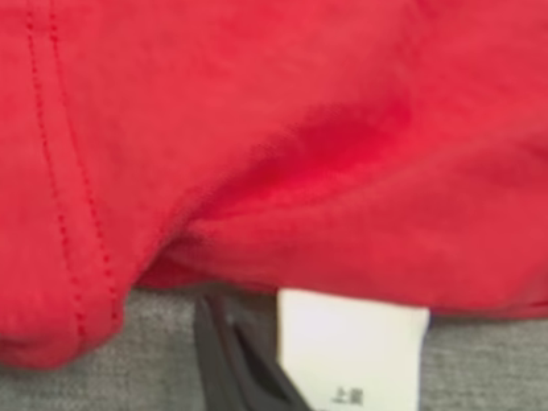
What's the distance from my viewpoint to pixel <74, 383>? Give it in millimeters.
93 mm
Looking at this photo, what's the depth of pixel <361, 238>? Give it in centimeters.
11.9 cm
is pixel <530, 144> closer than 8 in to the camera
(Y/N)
Y
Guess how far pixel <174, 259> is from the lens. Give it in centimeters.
10.5 cm
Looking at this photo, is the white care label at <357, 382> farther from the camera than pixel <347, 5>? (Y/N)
N
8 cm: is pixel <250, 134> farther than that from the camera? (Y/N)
Y
